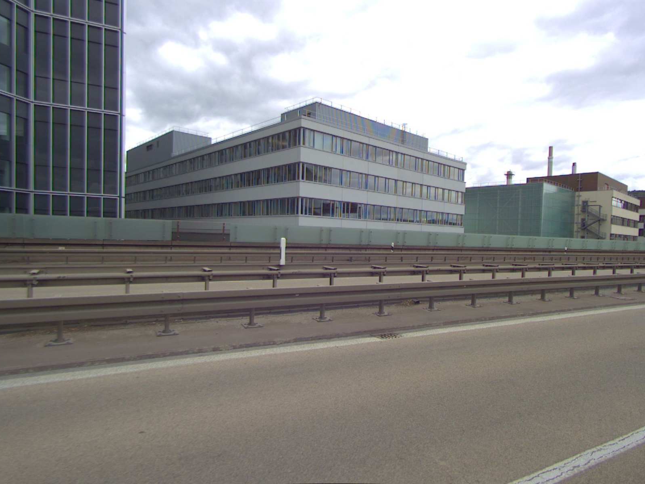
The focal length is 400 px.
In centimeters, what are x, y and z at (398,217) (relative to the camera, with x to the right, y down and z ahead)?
(1079, -335, 5560)

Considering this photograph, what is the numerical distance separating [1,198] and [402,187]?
49.8 metres

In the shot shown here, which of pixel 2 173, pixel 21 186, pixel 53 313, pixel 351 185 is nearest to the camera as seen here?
pixel 53 313

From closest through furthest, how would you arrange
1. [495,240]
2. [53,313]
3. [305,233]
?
[53,313] → [305,233] → [495,240]

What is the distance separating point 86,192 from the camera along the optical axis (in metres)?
42.2

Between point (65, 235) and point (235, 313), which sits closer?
point (235, 313)

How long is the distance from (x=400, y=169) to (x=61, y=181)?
131 feet

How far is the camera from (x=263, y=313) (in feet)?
23.9

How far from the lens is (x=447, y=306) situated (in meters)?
8.50

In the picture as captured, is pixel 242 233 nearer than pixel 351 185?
Yes

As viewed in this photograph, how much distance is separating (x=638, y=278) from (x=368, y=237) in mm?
15909

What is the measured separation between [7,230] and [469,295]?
40.1 feet

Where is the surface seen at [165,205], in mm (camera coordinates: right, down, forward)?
(-28405, -6452, 73282)

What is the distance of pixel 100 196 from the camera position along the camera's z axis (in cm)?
4258

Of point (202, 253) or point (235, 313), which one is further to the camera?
point (202, 253)

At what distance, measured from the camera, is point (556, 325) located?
7.40 metres

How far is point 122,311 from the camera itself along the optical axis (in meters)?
5.46

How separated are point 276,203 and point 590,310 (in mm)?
42233

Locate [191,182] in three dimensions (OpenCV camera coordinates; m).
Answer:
(-21.09, -9.30, 65.12)

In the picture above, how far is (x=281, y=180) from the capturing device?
4586cm

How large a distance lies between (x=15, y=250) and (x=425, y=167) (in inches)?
2170

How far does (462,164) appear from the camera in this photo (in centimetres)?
6644

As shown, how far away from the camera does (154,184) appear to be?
252 ft
